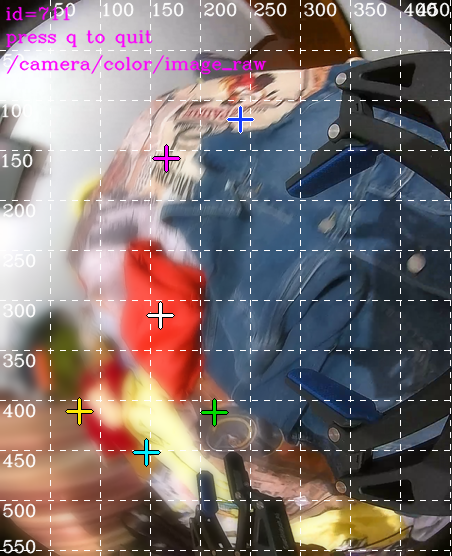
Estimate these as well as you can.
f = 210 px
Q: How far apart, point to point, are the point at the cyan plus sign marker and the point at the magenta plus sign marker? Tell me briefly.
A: 83.9 cm or so.
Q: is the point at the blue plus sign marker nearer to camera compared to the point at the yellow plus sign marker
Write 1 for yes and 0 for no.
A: 1
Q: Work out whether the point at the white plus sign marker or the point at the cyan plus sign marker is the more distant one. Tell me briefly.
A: Probably the point at the cyan plus sign marker.
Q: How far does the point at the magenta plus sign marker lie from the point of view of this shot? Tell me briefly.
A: About 43.8 cm.
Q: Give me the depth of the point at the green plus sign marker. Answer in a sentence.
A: That's 30.7 cm.
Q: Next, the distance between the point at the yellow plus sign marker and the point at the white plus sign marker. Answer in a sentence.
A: It's about 164.5 cm.
